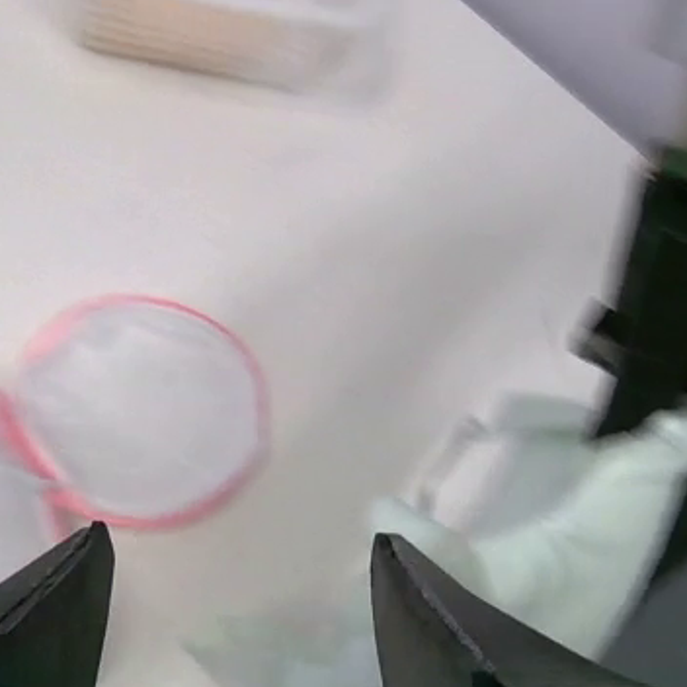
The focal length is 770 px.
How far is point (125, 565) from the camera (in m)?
0.476
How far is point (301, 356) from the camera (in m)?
0.553
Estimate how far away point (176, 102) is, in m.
0.613
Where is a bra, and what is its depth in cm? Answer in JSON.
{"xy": [566, 537], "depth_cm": 18.2}
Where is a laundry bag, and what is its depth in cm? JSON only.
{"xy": [137, 414], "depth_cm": 51.2}
